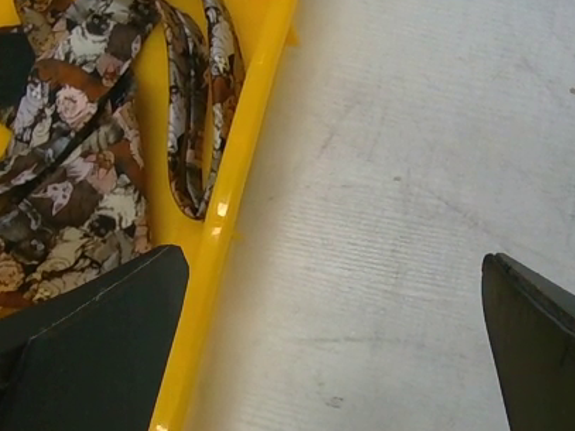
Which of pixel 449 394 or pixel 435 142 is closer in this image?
pixel 449 394

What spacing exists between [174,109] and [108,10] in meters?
0.089

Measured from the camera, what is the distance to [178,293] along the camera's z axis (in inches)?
5.99

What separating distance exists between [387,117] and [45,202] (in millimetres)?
193

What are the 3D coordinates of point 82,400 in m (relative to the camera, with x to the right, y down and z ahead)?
(-0.035, 0.032, 0.101)

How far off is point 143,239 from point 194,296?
64 millimetres

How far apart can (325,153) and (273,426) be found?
15.7 centimetres

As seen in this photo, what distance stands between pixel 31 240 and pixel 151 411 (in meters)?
0.191

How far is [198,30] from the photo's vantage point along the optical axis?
1.132 feet

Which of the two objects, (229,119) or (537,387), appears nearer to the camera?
(537,387)

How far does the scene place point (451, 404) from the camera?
0.294 meters

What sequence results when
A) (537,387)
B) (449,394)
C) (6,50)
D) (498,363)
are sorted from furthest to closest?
(6,50), (449,394), (498,363), (537,387)

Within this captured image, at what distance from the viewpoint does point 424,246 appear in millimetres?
313

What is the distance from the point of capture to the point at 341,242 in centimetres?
32.2

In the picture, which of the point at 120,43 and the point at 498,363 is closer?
the point at 498,363

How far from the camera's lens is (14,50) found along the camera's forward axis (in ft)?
1.201

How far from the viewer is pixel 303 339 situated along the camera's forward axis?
1.029ft

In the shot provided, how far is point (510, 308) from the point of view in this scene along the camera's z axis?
12.0 centimetres

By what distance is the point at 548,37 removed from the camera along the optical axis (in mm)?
326

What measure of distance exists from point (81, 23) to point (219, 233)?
0.168 meters

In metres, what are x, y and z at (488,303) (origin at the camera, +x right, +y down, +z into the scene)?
(0.053, 0.023, 0.142)

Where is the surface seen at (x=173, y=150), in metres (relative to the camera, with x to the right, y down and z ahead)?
(-0.061, -0.035, 0.307)

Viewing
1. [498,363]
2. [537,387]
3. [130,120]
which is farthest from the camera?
[130,120]
